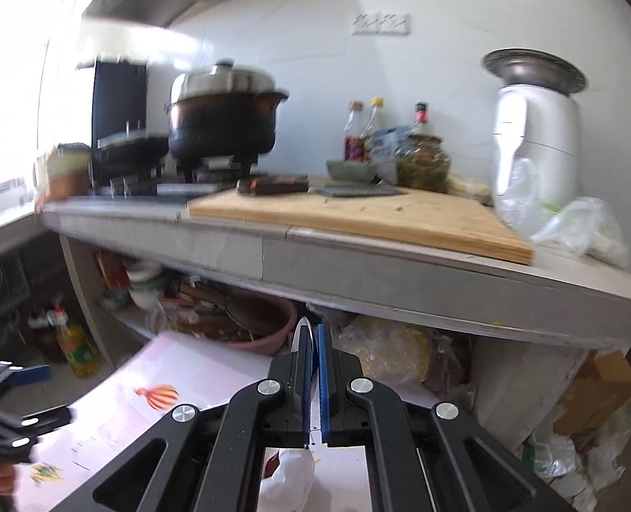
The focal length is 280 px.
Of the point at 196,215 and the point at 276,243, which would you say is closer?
the point at 276,243

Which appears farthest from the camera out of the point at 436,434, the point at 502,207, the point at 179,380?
the point at 179,380

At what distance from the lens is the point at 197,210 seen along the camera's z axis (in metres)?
0.350

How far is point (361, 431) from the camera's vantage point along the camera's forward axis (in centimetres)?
6.5

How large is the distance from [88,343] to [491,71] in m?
1.760

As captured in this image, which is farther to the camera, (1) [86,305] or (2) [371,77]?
(1) [86,305]

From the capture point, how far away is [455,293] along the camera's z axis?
25.4 centimetres

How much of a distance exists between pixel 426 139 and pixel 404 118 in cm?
23.0

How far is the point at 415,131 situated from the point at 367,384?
29.07 inches

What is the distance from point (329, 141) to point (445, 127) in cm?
35.3

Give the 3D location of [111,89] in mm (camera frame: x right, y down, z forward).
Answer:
(-885, -744, 779)

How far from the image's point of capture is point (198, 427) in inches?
2.43

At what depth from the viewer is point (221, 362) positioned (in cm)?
48.6

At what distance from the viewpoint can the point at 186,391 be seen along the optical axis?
1.357 ft

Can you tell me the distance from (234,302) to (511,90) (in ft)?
2.804

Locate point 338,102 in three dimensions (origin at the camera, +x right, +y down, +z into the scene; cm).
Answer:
(7.2, -46.7, 74.0)

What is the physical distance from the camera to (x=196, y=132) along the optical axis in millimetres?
496

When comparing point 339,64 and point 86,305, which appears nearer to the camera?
point 339,64

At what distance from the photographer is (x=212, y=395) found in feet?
1.362

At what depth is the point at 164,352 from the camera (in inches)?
19.27

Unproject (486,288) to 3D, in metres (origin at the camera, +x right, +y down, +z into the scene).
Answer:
(0.174, 0.032, 0.240)

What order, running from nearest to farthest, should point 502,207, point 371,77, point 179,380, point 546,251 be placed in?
point 546,251 < point 502,207 < point 179,380 < point 371,77

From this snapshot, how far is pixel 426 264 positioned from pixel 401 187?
0.346m
